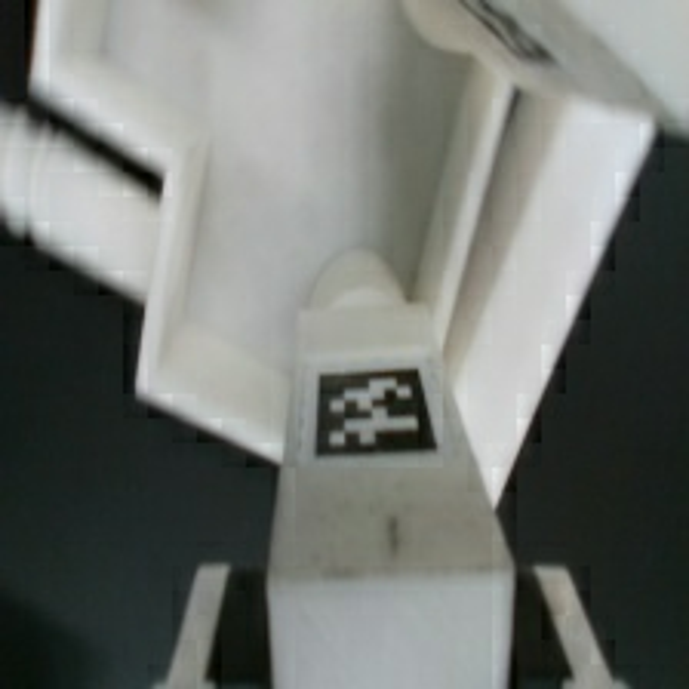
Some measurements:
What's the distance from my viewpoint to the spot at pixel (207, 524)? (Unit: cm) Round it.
16

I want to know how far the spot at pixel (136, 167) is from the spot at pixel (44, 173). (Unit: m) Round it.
0.02

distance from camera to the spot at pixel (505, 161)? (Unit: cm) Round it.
12

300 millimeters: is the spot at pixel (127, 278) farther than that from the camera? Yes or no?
no

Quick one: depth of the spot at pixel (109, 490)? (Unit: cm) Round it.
16

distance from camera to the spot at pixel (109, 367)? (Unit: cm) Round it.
15

